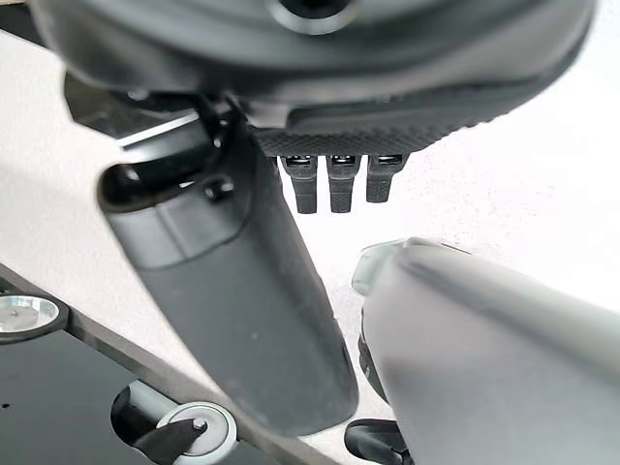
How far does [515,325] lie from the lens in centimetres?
12.0

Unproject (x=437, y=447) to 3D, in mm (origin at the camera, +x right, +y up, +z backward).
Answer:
(57, -92, -129)

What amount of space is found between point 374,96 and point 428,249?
161mm

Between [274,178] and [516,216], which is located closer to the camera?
[274,178]

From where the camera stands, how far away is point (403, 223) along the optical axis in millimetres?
454

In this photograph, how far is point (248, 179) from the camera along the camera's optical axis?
6.0 centimetres

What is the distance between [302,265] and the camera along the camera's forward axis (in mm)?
73

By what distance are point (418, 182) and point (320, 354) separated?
1.357 ft

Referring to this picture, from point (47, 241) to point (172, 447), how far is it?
54.6 cm

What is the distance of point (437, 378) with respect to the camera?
0.151 meters

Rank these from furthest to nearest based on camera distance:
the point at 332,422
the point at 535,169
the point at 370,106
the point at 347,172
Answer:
the point at 535,169, the point at 347,172, the point at 332,422, the point at 370,106

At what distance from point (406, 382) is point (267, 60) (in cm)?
16.7

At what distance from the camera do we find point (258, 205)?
6.1cm

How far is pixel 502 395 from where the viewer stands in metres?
0.129

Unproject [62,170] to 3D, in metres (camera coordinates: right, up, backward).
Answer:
(-0.547, 0.154, -0.649)

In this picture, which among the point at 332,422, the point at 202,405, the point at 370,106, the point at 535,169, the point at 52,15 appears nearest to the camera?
the point at 52,15

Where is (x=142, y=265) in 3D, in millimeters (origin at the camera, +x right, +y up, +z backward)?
(-32, -5, -57)

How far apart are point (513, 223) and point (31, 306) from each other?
1019 mm

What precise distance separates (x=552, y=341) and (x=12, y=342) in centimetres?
86.1

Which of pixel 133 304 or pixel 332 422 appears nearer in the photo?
pixel 332 422

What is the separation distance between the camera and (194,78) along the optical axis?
4.8 cm

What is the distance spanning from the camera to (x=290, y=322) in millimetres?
72

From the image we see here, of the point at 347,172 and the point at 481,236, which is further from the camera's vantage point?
the point at 481,236
